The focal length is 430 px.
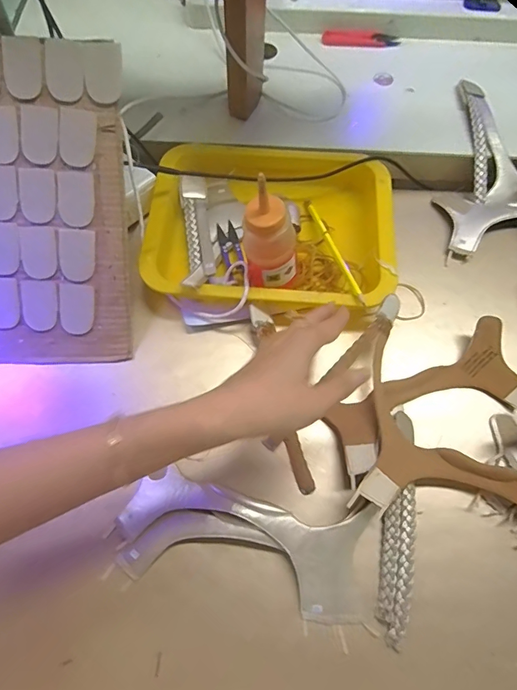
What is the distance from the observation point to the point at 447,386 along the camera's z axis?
0.43 m

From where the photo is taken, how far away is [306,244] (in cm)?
47.7

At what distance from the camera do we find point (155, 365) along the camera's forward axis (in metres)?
0.43

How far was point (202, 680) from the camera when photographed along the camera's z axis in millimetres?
327

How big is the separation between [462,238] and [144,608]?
0.48 m

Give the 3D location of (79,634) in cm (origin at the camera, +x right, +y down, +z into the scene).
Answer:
(-14.2, 22.9, 33.9)

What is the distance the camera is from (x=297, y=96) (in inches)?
20.90

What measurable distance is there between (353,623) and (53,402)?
0.33 m

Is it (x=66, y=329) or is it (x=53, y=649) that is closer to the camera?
(x=53, y=649)

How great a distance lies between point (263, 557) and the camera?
1.179 feet

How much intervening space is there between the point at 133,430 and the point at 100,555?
0.17m

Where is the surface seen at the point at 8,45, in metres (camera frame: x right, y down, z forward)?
(-0.215, -0.257, 0.372)

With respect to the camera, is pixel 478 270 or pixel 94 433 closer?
pixel 94 433

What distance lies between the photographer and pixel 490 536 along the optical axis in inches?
14.69

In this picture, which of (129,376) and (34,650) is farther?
(129,376)

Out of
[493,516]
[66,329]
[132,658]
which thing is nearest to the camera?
[132,658]

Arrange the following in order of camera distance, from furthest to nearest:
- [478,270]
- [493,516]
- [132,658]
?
1. [478,270]
2. [493,516]
3. [132,658]

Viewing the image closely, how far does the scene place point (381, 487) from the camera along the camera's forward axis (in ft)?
1.15

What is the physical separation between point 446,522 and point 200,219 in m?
0.39

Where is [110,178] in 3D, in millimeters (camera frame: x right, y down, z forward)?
(-137, -154, 401)

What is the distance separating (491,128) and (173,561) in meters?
0.57

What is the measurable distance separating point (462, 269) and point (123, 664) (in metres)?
0.49

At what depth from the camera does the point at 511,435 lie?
40.5 centimetres
